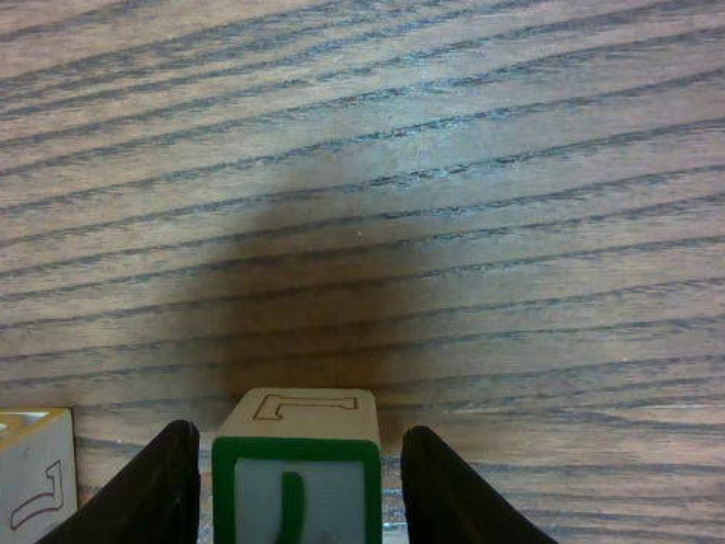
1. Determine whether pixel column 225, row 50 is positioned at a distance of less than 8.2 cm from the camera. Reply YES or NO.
NO
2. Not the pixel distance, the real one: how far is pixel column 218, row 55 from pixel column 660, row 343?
I'd say 11.9 cm.
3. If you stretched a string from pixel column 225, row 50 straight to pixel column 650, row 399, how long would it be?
About 12.4 cm.
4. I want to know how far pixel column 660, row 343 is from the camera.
Looks like 11.5 cm.
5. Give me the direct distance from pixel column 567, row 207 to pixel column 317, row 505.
My estimate is 8.2 cm.
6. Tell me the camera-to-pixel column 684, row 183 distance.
Maybe 11.4 cm.
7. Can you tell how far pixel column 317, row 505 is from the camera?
7.4 cm, roughly.
